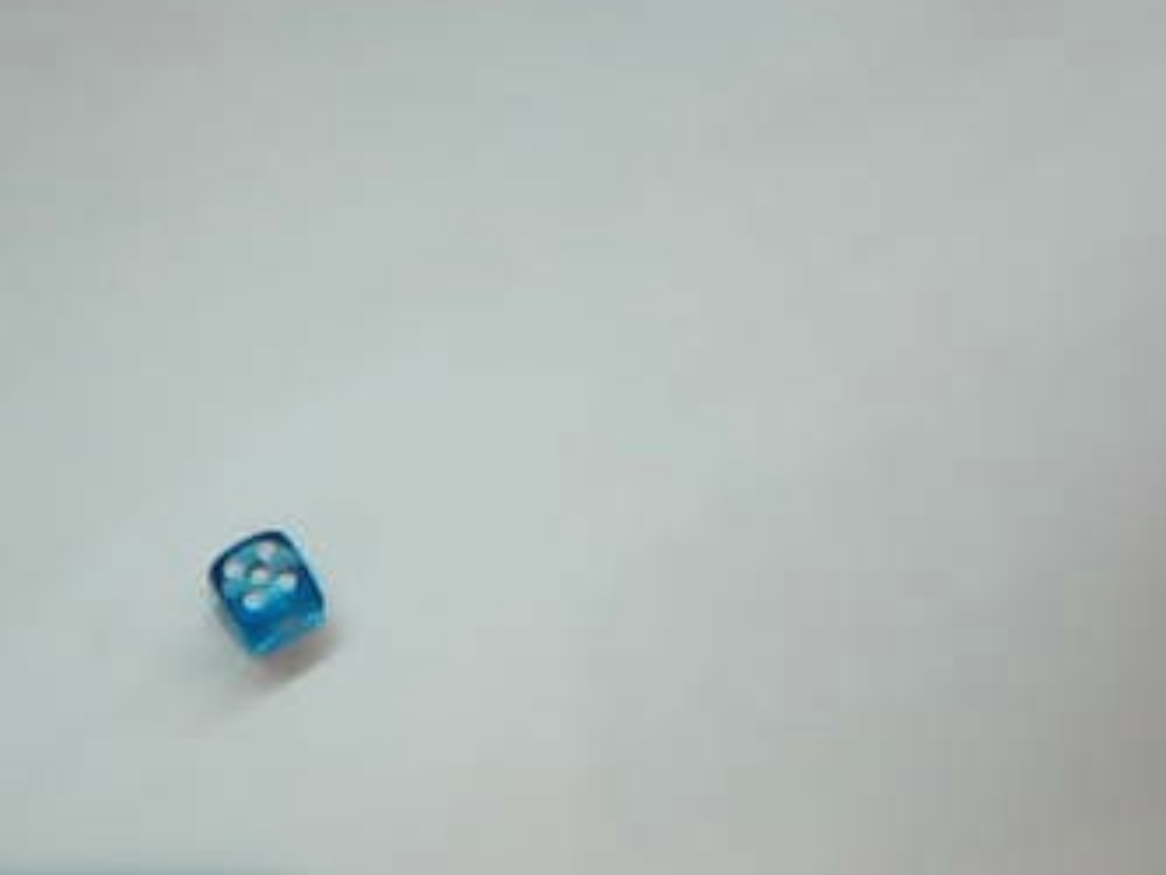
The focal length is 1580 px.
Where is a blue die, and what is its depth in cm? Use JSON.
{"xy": [264, 582], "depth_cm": 19.9}
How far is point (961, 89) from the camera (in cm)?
23.2
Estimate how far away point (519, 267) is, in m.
0.225
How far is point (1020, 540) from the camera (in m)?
0.210
